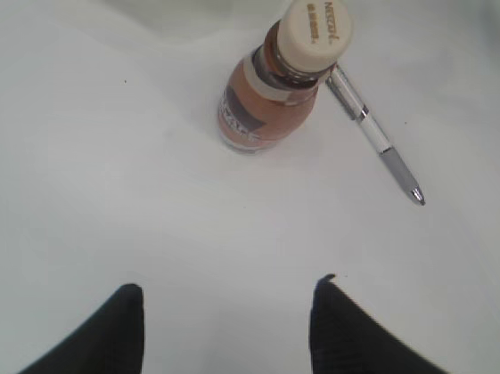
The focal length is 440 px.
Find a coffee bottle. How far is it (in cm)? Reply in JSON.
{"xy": [277, 85], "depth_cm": 23.1}
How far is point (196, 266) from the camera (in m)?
0.347
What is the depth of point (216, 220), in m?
0.351
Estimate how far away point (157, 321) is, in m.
0.340
